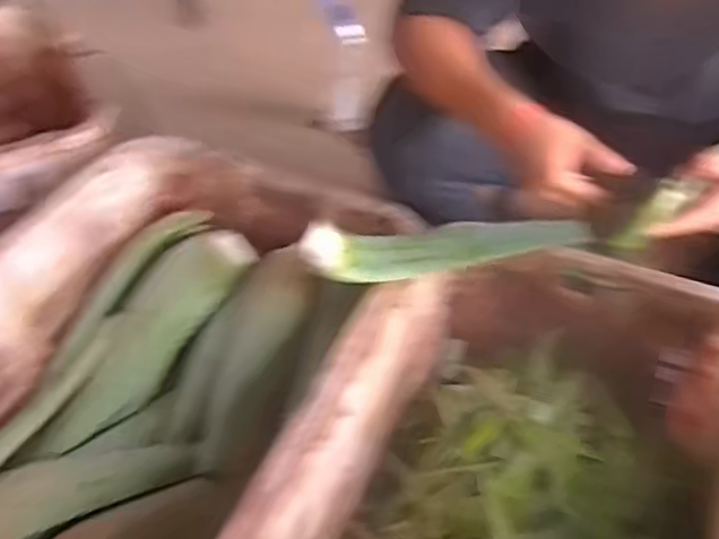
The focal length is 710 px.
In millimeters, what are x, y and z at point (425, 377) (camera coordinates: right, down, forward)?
(105, 170, 1072)

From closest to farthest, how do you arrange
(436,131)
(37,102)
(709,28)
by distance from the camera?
(709,28) → (436,131) → (37,102)

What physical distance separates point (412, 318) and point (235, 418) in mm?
272

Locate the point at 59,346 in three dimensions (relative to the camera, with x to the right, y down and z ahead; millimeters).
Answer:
(-428, 122, 1110)

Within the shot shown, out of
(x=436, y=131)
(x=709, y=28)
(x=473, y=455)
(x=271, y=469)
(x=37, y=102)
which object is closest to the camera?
(x=271, y=469)

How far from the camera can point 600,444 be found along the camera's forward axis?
33.65 inches

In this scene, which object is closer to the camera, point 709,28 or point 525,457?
point 525,457

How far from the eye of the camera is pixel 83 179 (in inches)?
43.25

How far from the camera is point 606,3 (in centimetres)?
103.0

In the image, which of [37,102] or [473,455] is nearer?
[473,455]

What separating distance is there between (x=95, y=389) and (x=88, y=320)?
0.108m

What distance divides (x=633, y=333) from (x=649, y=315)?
0.039m

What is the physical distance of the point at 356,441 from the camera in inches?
32.77

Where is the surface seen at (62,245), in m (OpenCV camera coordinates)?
(-0.396, -0.022, 1.064)

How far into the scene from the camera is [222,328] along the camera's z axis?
3.365ft

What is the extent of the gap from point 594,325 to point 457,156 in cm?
34.5

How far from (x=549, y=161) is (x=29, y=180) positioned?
824 mm

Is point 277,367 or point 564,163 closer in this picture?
point 564,163

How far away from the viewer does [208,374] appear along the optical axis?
3.252ft

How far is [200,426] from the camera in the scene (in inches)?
37.67

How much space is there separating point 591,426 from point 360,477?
0.303 metres

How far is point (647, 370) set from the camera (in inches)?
42.52

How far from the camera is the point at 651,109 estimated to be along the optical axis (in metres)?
1.061
